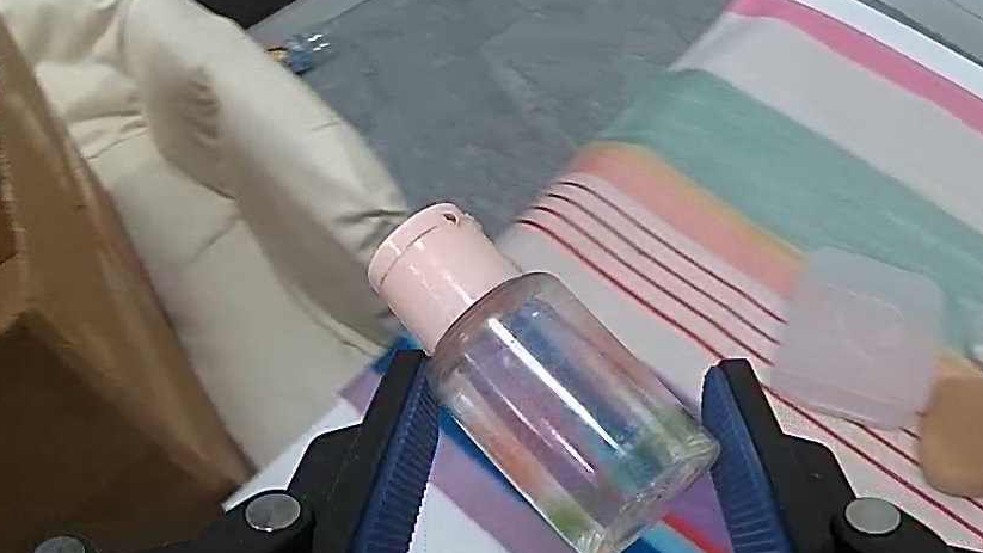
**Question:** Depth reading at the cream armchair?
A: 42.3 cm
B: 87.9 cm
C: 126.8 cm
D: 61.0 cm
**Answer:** A: 42.3 cm

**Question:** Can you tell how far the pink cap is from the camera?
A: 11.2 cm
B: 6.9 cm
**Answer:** A: 11.2 cm

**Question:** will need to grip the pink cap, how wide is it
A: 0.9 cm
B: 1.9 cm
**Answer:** B: 1.9 cm

